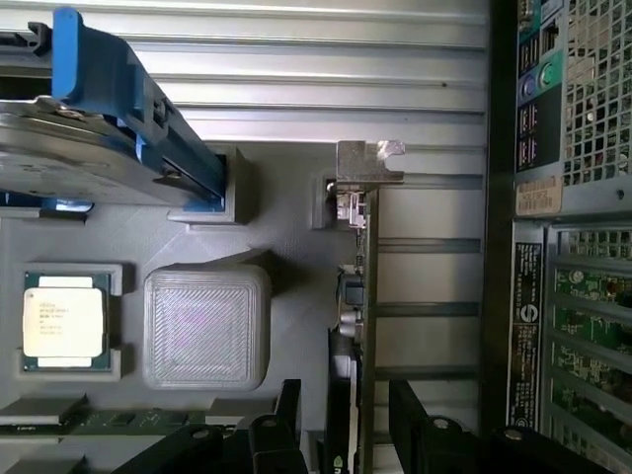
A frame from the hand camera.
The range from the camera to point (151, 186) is 6.0 in.
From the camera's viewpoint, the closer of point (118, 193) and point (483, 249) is point (118, 193).
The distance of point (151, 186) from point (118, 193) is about 1.3 in.
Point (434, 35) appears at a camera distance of 9.4 in.
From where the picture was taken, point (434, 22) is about 9.4 in away.
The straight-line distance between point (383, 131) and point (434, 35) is 2.7 in.
